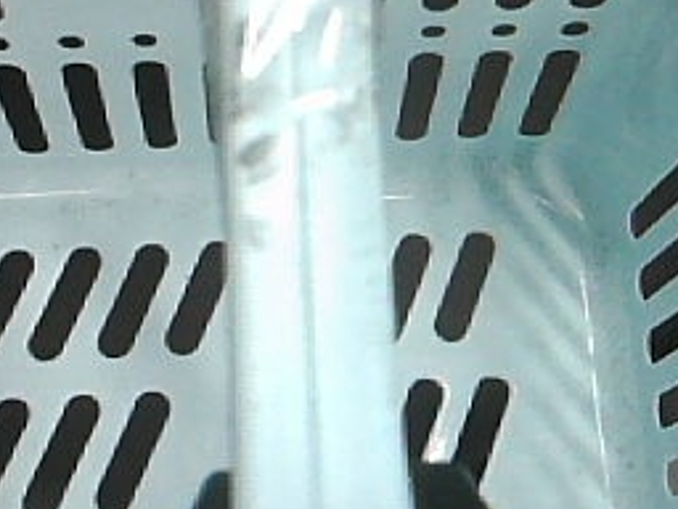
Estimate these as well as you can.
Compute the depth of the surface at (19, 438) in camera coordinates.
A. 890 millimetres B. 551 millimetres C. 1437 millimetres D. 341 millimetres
D. 341 millimetres

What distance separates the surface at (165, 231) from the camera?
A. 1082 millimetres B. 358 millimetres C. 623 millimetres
B. 358 millimetres

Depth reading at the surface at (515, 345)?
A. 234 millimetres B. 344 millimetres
B. 344 millimetres

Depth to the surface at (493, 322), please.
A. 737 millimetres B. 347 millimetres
B. 347 millimetres

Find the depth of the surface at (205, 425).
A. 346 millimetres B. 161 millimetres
A. 346 millimetres

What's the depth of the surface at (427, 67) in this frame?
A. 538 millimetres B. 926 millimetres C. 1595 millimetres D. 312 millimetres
D. 312 millimetres

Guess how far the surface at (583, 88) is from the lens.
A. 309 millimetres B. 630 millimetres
A. 309 millimetres

